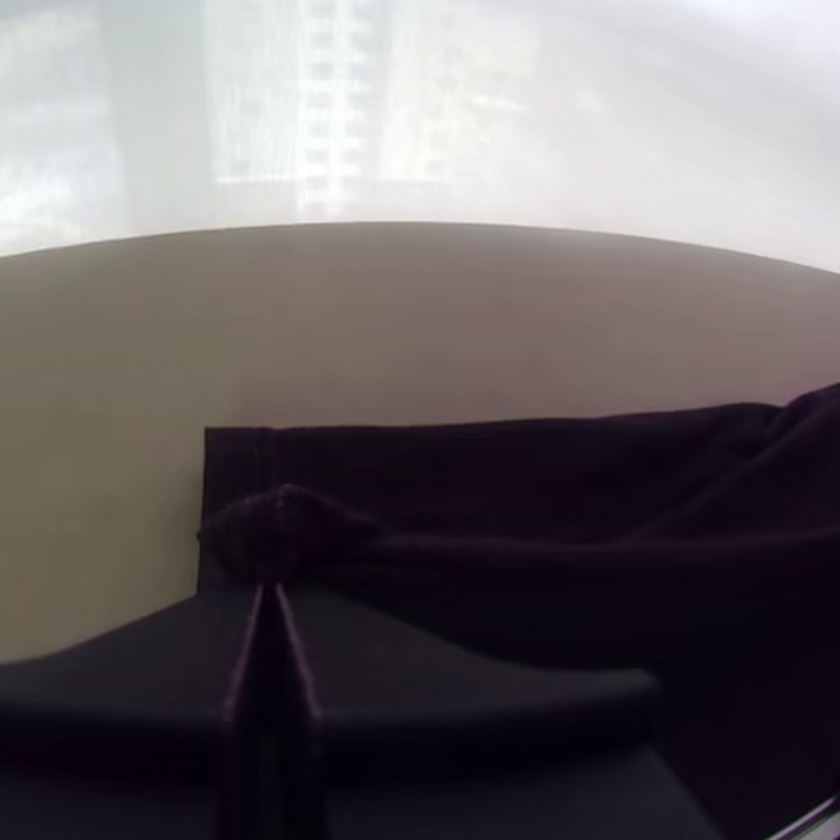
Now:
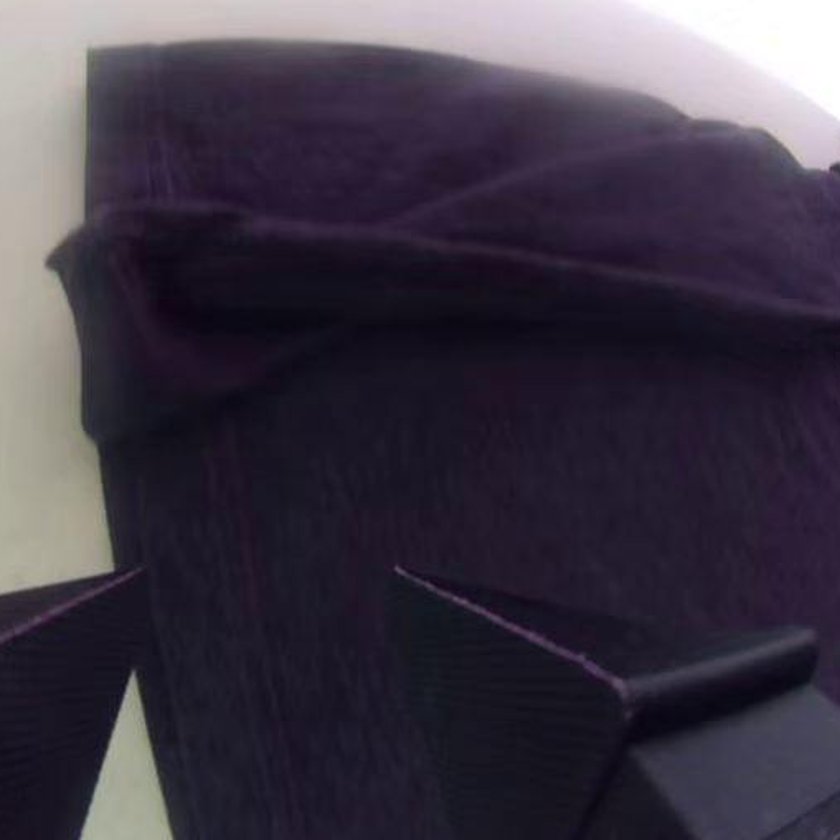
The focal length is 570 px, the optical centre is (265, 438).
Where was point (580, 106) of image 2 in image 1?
[676, 446]
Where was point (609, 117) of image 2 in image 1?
[703, 450]
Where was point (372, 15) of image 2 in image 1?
[479, 365]
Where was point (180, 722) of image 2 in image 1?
out of view
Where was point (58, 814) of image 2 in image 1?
on the gripper
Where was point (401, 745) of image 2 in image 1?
out of view
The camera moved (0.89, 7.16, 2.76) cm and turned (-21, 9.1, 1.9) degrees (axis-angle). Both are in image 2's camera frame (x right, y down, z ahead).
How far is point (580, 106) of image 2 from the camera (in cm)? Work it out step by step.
Match in image 1: (676, 446)
Lens distortion: too large to triangulate
Depth by eye ≈ 20.7 cm
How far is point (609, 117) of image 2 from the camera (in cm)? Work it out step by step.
Match in image 1: (703, 450)
Lens distortion: too large to triangulate
Depth by eye ≈ 20.8 cm
